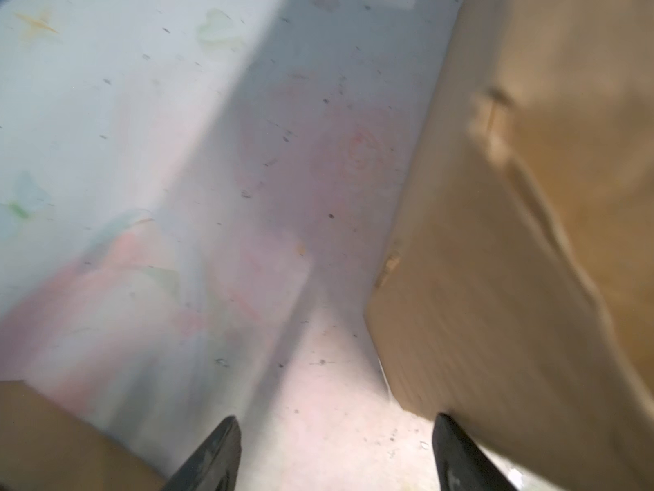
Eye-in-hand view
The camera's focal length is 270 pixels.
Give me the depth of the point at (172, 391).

Around 16.4 cm

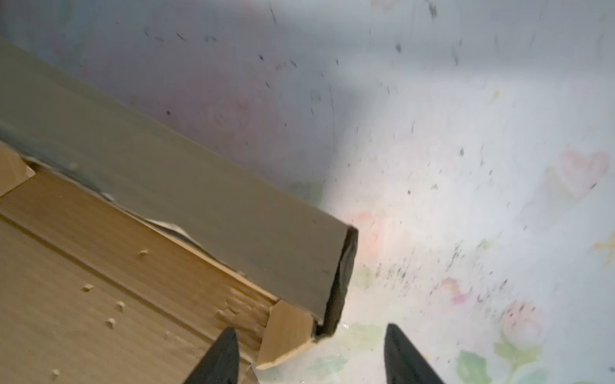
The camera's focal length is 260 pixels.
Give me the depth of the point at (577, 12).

Around 18.2 cm

